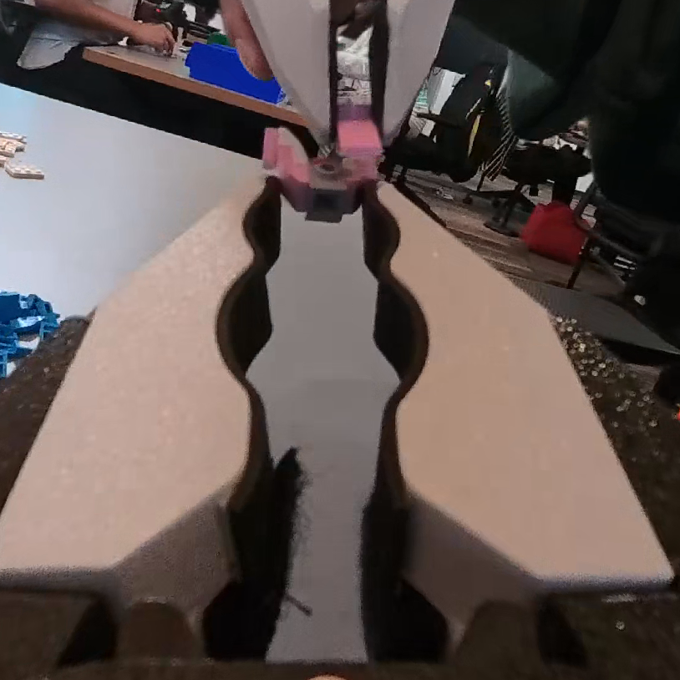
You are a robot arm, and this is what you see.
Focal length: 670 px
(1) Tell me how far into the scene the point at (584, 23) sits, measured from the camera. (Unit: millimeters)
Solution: 285 millimeters
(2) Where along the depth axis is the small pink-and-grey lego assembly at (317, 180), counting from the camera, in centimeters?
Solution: 13.7 centimeters
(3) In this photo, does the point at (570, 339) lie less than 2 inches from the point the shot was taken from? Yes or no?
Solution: no
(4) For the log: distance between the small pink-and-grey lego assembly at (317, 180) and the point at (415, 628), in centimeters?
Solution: 14.8 centimeters
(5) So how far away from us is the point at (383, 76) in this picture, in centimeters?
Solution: 13.2 centimeters
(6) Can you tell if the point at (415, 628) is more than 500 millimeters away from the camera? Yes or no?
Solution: no
